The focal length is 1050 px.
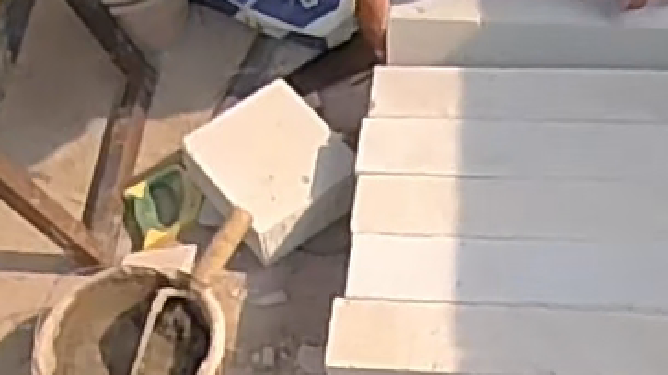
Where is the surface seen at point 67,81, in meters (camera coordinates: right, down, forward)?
(-0.485, -0.192, 1.933)

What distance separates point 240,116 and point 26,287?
1.540 feet

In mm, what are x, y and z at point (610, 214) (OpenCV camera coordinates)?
(387, 37, 1455)

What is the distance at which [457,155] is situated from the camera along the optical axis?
151.7 centimetres

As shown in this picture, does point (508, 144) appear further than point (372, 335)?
Yes

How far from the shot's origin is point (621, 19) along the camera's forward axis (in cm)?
162.2

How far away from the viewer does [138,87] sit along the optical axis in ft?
6.124

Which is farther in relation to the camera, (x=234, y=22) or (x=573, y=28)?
(x=234, y=22)

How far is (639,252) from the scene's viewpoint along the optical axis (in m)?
1.418

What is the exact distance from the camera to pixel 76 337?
1.497m

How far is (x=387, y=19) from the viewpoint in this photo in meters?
1.636

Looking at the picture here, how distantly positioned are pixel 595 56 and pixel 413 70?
0.943 feet

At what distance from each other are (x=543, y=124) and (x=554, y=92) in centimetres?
6.5

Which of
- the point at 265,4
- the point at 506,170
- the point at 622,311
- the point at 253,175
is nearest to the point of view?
the point at 622,311

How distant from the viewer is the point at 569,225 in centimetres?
145.2

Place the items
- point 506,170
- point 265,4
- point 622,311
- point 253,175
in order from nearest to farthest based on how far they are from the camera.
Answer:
point 622,311, point 506,170, point 253,175, point 265,4

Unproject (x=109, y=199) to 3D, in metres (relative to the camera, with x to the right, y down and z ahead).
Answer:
(-0.374, 0.020, 1.768)

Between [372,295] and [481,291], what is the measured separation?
14.5 centimetres

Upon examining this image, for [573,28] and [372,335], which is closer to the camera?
[372,335]

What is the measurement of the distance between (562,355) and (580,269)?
142 millimetres

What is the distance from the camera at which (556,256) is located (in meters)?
1.423

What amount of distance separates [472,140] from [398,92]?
0.474 ft

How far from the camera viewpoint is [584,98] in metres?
1.549
